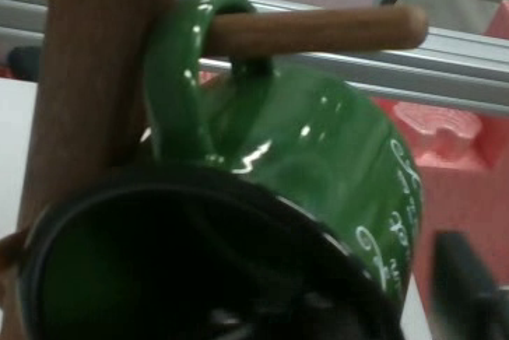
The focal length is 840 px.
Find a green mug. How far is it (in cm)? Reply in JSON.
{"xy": [269, 164], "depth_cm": 18.3}
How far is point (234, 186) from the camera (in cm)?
17.0
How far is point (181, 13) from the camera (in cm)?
18.6
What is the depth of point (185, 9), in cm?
18.7
